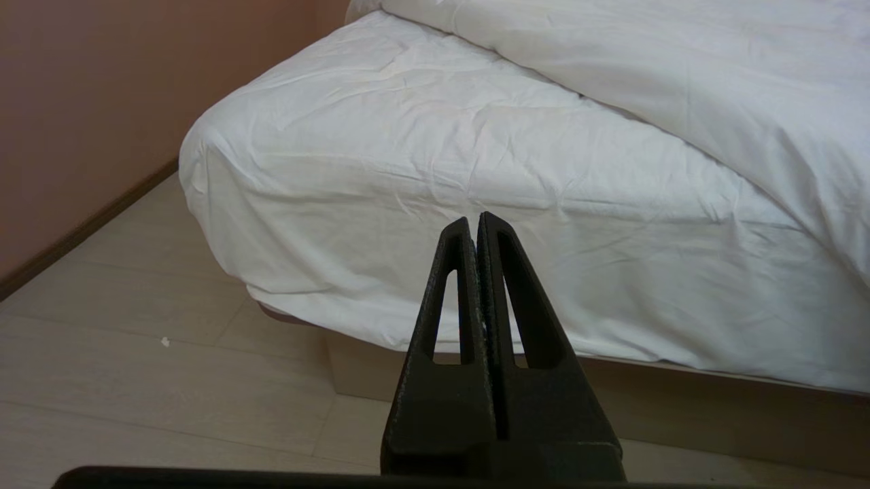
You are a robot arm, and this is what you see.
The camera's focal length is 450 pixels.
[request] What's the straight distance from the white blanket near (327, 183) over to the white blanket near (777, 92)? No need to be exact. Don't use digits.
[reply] Five hundred twenty-six millimetres.
